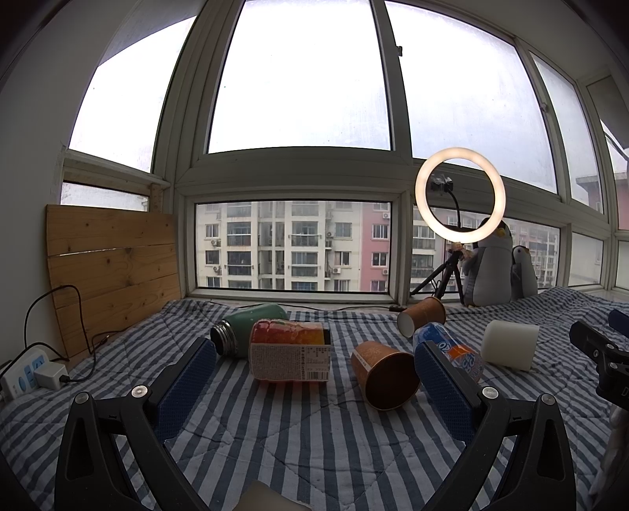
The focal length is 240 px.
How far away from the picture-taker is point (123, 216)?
430 mm

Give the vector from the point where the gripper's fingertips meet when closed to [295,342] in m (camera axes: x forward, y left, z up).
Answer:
(0.145, 0.023, -0.054)

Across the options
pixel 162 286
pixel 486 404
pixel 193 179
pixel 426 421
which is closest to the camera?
pixel 486 404

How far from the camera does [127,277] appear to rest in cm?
44.7

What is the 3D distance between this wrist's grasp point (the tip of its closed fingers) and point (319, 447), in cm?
14.5

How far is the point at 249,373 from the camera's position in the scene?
31.5 centimetres

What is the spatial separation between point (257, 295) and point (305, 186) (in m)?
0.360

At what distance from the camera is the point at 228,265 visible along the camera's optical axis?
2.536ft

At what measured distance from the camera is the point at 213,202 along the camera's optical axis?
0.735m

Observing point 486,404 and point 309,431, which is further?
point 309,431

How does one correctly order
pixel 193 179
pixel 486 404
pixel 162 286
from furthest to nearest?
pixel 193 179
pixel 162 286
pixel 486 404

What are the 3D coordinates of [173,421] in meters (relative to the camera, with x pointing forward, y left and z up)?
(0.061, 0.050, -0.054)

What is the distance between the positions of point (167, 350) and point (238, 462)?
267 millimetres

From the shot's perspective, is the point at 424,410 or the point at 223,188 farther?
the point at 223,188

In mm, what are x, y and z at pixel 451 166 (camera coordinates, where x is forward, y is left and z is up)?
(615, -423, 311)

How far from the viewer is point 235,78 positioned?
638 mm

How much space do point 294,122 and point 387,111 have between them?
30.7 cm

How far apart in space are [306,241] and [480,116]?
86.6cm

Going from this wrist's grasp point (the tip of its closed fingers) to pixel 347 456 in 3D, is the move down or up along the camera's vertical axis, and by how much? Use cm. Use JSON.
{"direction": "down", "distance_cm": 13.7}

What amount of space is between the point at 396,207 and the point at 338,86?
45.6 cm

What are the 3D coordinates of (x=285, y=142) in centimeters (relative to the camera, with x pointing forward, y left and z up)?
(67.5, 9.1, 38.5)

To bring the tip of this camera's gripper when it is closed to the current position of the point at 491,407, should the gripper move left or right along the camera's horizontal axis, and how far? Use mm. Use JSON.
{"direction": "right", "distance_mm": 58}

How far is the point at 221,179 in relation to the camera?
66.4 cm

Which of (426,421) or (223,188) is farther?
(223,188)

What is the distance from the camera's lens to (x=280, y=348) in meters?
0.271

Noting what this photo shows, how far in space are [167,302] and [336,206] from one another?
1.875 feet

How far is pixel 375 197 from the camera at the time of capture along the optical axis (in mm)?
689
